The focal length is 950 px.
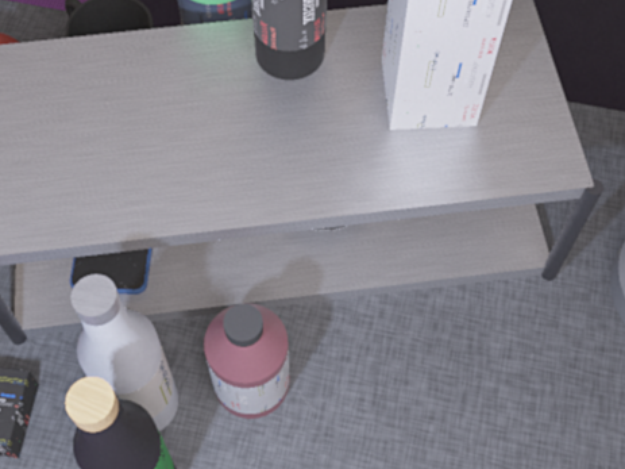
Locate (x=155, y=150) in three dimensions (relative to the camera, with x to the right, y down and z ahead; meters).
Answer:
(-0.126, -0.067, 0.764)

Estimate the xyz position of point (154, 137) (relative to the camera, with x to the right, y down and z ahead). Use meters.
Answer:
(-0.128, -0.079, 0.770)

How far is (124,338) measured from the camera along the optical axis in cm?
67.6

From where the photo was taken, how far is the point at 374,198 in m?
0.746

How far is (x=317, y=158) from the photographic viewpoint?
76.2 centimetres

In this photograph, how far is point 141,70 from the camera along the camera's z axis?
80.0 cm

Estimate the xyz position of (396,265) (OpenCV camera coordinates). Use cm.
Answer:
(7.7, 2.8, 88.1)

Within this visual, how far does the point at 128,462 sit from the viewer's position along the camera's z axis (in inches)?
25.98

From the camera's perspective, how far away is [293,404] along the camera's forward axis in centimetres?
83.8

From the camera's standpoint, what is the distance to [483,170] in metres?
0.758

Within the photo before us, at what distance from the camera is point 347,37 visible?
818mm

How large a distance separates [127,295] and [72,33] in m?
0.280

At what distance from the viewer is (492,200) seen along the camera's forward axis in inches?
29.51
